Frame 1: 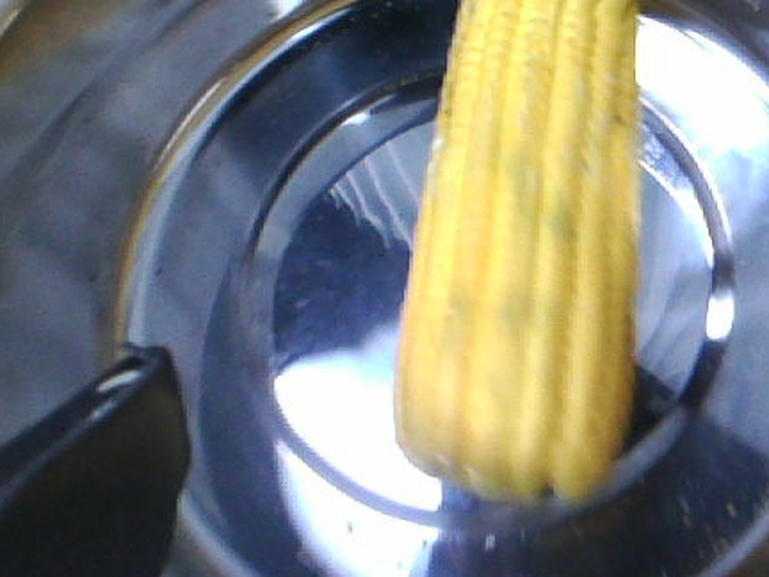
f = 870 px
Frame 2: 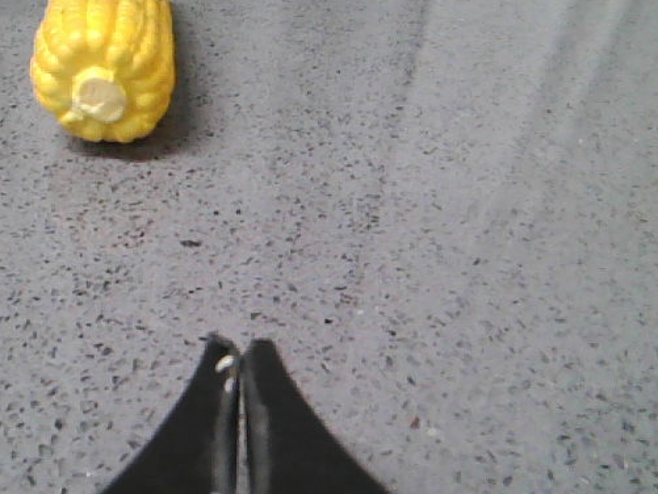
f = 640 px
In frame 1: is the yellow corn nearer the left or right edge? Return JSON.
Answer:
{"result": "right"}
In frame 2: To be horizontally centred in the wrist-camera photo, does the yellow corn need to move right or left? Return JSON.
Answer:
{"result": "right"}
